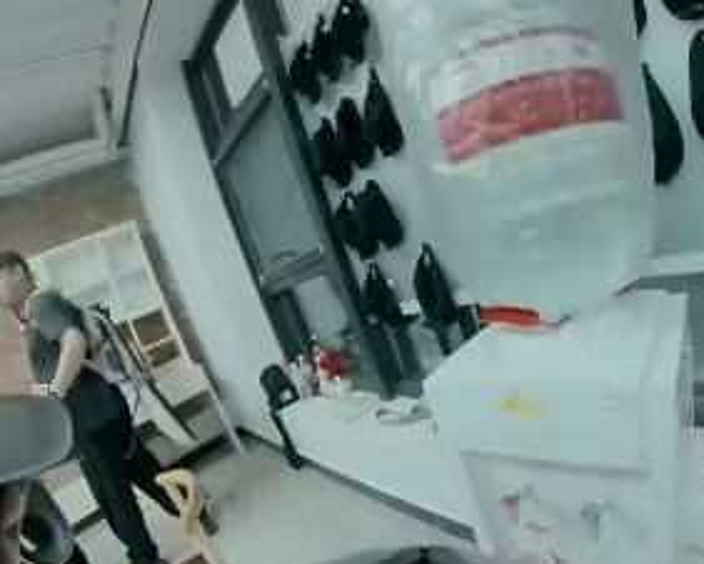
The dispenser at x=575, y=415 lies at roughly 31.2 centimeters from the camera.
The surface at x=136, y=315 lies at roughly 282.3 centimeters from the camera.
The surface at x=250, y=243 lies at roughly 236.6 centimeters from the camera.
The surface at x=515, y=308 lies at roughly 40.6 centimeters from the camera.
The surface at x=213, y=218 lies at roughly 234.3 centimeters from the camera.
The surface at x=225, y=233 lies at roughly 236.7 centimeters from the camera.
